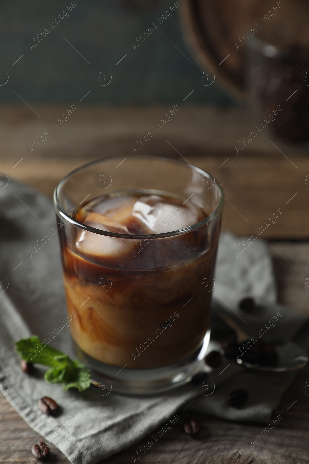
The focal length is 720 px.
<question>how long is the ice cube at pixel (163, 215)
Use mm. No need to be exact.</question>
<answer>roughly 33 mm</answer>
<question>Looking at the picture, what's the actual width of the drinking glass at pixel (141, 275) in mm? No need to be exact.</question>
<answer>roughly 73 mm</answer>
<question>Any idea how far the glass base at pixel (144, 376) is from the drinking glass at pixel (141, 275) in mm? No need to be exact.</question>
<answer>roughly 63 mm</answer>
<question>From this vantage point, how far off is the glass rim at pixel (136, 236) in mm? No need to be exact.</question>
<answer>roughly 320 mm</answer>
<question>Let me check the distance from the mint sprig at pixel (55, 363) to the ice cube at pixel (163, 215). Use mm. No need to be exact.</question>
<answer>roughly 95 mm</answer>
<question>How big is the mint sprig at pixel (55, 363) along its longest side in mm? No need to be exact.</question>
<answer>roughly 43 mm</answer>
